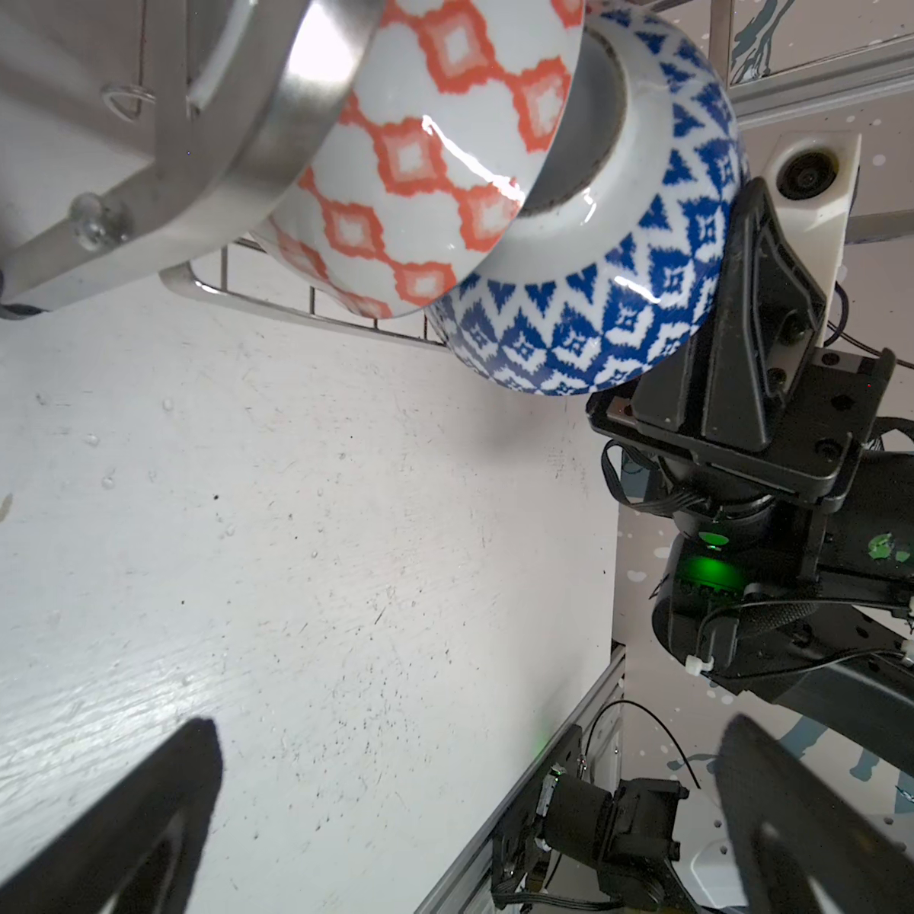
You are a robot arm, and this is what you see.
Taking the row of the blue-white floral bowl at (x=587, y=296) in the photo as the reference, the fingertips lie below it.
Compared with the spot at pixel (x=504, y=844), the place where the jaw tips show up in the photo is higher.
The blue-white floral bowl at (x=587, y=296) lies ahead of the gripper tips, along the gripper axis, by 3.2 in.
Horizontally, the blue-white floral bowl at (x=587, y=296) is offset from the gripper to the right.
